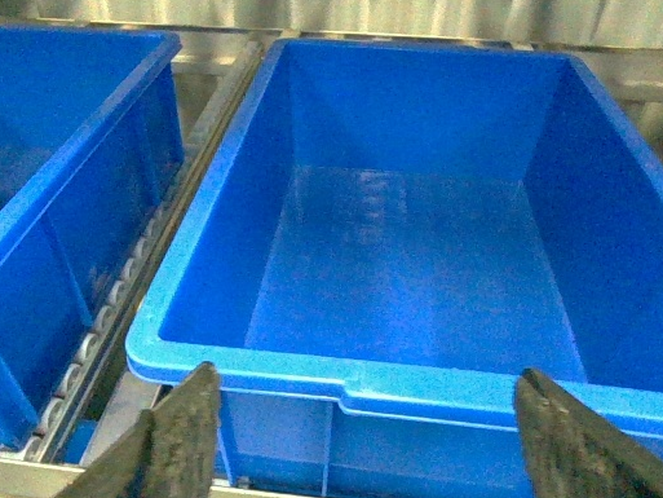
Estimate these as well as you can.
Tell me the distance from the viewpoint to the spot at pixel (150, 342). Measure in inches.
10.5
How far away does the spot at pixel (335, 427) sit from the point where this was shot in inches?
11.5
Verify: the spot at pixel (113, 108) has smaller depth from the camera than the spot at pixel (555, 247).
yes
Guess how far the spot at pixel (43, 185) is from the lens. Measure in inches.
14.5
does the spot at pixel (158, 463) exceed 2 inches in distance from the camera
yes
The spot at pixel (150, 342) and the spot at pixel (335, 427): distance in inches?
4.5
